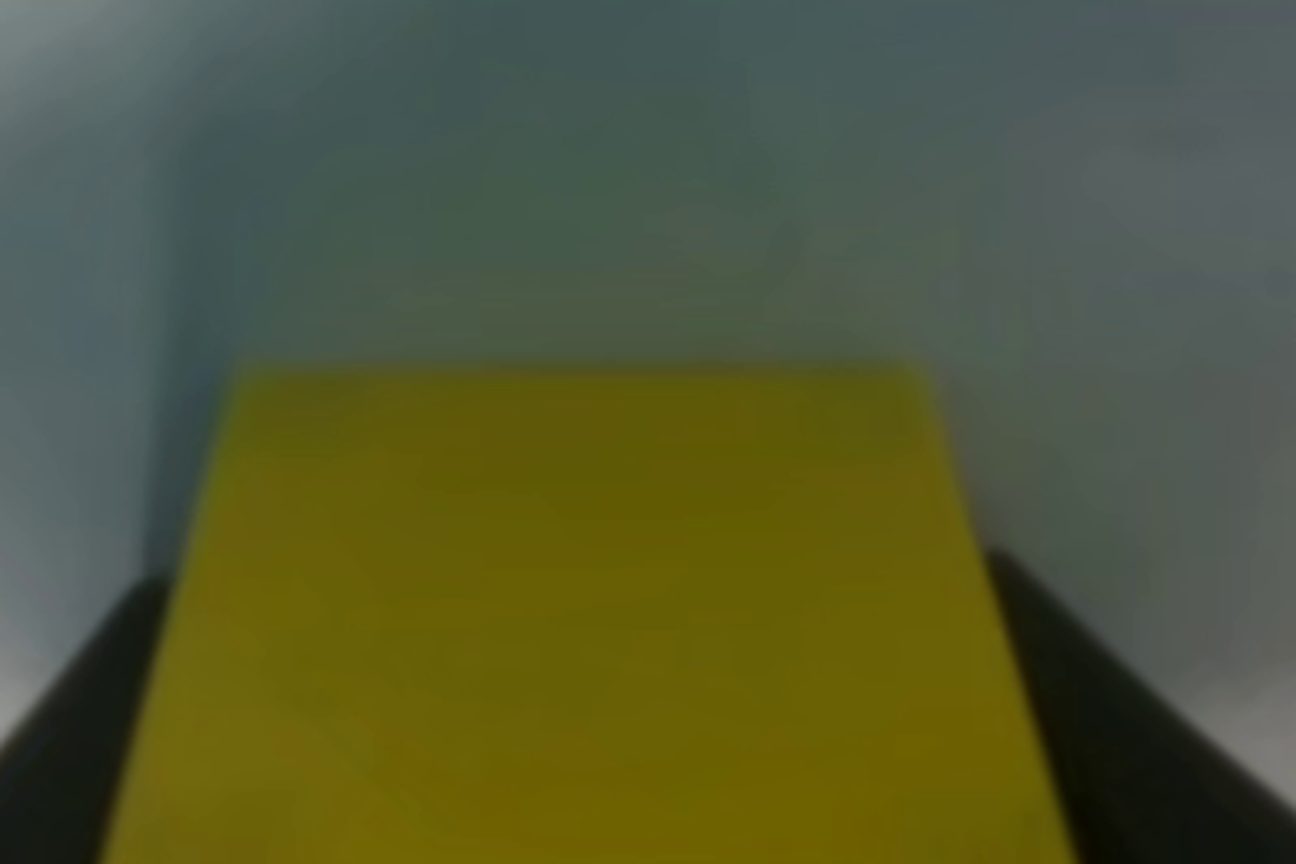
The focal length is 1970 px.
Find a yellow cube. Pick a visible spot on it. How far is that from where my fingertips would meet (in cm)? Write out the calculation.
Where the fingertips would meet: pixel (528, 657), depth ≈ 12.0 cm
Yellow cube: pixel (579, 654), depth ≈ 9.2 cm
Ahead = object depth - fingertip depth = 9.2 - 12.0 = -2.8 cm
Right of the fingertips ≈ 0.2 cm
Down from the fingertips ≈ -0.7 cm
Distance = √(ahead² + right² + down²) = √((-2.8)² + 0.2² + (-0.7)²) = 2.9 cm
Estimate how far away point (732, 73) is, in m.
0.108
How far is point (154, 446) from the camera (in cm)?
11.9
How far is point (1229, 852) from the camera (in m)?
0.091
